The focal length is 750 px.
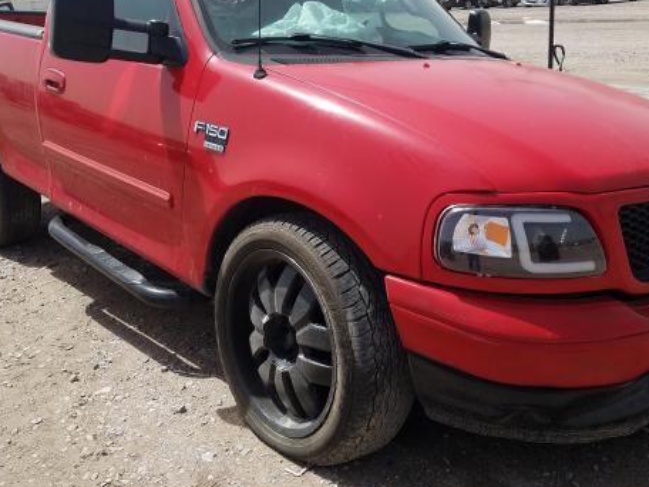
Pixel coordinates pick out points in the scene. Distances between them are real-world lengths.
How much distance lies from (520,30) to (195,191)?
78.8ft

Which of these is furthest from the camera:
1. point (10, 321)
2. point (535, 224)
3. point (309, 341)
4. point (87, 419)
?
point (10, 321)

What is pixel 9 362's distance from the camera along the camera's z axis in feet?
11.9

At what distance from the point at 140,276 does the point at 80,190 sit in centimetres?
65

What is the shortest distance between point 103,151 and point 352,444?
1779 millimetres

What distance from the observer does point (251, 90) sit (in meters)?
2.63

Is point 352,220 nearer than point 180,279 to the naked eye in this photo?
Yes

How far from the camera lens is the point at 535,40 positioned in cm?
2074

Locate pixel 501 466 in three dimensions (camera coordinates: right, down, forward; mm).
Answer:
(630, 790, 2705)

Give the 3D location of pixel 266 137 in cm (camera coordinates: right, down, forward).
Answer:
(-20, -36, 256)

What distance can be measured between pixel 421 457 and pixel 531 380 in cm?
78

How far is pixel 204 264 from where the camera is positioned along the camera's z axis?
9.74 feet

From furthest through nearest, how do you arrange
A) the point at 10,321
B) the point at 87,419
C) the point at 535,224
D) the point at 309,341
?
1. the point at 10,321
2. the point at 87,419
3. the point at 309,341
4. the point at 535,224

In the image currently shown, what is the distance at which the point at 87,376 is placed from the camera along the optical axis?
347 cm

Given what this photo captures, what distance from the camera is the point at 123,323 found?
3.98 m

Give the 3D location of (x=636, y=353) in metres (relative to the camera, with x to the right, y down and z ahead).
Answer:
(0.88, 0.31, 2.13)

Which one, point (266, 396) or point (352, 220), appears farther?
point (266, 396)

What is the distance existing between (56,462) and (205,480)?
59 cm

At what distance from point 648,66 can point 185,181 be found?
13.1m

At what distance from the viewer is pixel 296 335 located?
2631mm

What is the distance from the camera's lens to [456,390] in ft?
7.34

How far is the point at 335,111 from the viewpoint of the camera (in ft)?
7.78

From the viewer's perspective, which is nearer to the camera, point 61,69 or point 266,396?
point 266,396
